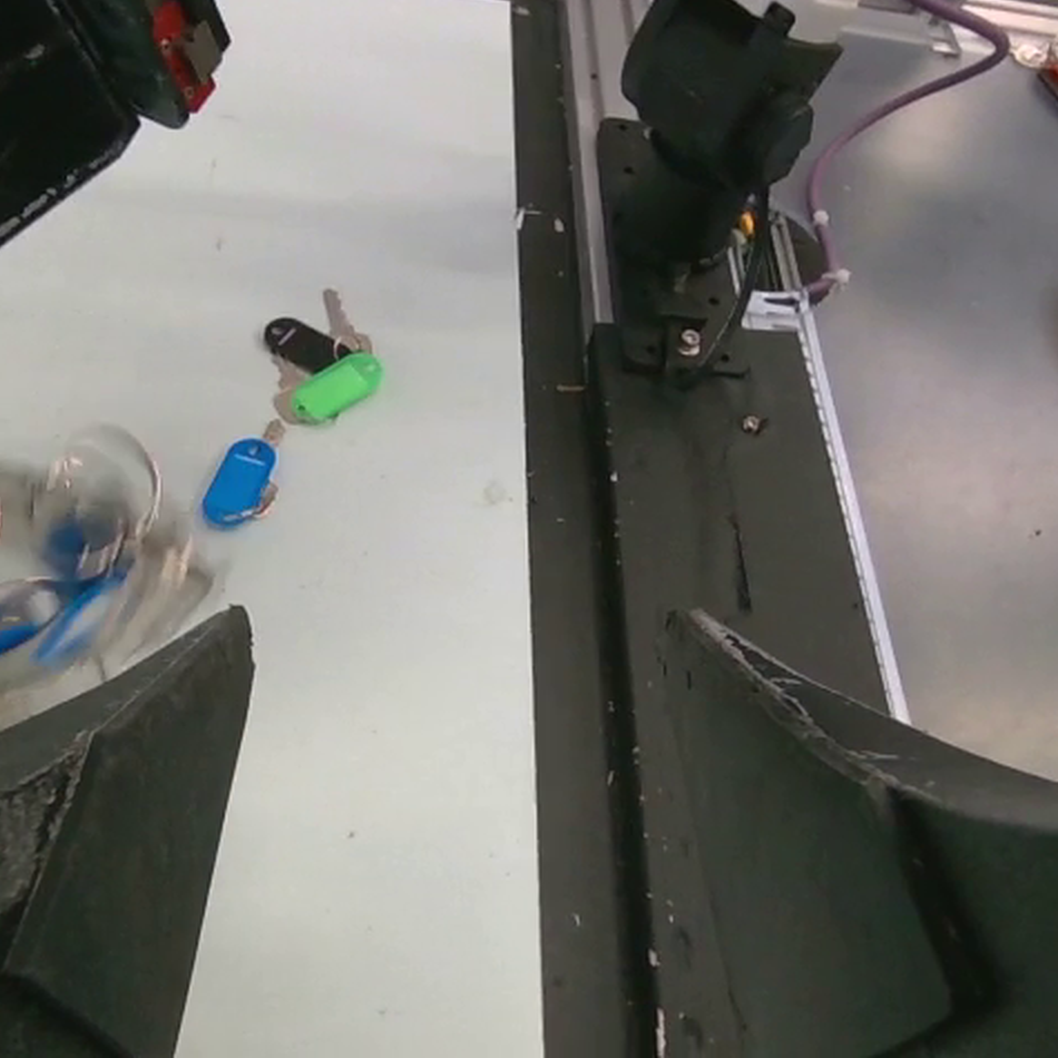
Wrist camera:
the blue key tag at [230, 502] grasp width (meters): 0.024
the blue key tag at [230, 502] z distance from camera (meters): 0.386
